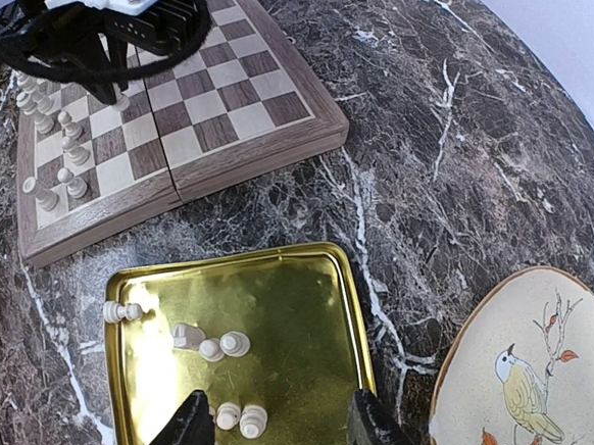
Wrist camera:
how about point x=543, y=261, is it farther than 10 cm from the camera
yes
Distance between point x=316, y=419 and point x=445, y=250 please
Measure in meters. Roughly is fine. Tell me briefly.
Taking depth into account, point x=316, y=419 and point x=445, y=250 are 0.16 m apart.
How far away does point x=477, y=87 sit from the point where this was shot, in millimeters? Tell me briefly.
Point x=477, y=87 lies at roughly 331 mm from the camera.
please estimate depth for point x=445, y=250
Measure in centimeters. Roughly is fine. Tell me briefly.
The range from the camera to point x=445, y=250 is 26 cm.
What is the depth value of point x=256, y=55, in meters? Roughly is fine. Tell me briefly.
The depth of point x=256, y=55 is 0.30 m.
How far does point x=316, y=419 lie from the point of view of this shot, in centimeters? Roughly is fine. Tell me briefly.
The camera is separated from point x=316, y=419 by 21 cm.
